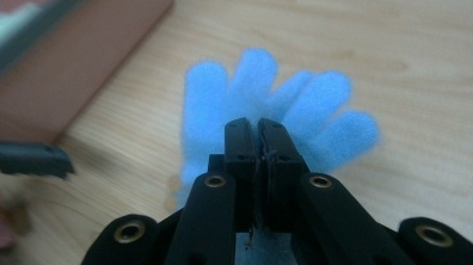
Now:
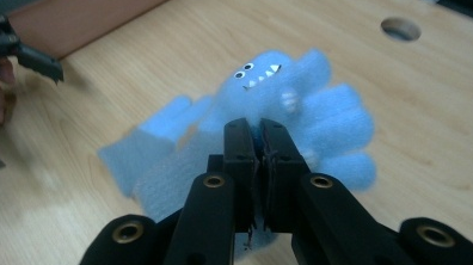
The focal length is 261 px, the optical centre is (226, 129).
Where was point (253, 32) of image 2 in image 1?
[288, 23]
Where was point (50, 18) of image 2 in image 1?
[26, 95]
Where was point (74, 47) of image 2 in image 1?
[69, 119]
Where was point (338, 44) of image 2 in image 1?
[402, 2]
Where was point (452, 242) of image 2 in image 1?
on the gripper
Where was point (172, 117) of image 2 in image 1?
hidden
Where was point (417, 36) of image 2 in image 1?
out of view
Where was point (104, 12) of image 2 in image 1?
[93, 61]
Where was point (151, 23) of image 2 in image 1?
[153, 55]
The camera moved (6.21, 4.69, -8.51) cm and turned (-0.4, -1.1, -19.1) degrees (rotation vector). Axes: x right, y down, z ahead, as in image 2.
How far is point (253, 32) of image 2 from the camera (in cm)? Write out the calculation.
Match in image 1: (288, 23)
Lens distortion: small
Corrected for the turn = (288, 23) rotated by (0.4, 1.1, 19.1) degrees = (325, 47)
Parallax in x = 325 - 253 = 72 px
Pixels from centre = 325 - 226 = 99 px
Depth = (focal length · move right - pixels from centre · move ahead) / parallax = (261 · 6.21 - 99 · (-8.51)) / 72 = (1620.81 - (-842.49)) / 72 = 2463.3 / 72 = 34.2 cm
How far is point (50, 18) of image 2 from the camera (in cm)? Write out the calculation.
Match in image 1: (26, 95)
Lens distortion: small
Corrected for the turn = (26, 95) rotated by (0.4, 1.1, 19.1) degrees = (55, 32)
Parallax in y = 32 - 18 = 14 px
Pixels from centre = 32 - 129 = -97 px
Depth = (focal length · move down - pixels from centre · move ahead) / parallax = (261 · 4.69 - (-97) · (-8.51)) / 14 = (1224.09 - 825.47) / 14 = 398.62 / 14 = 28.5 cm
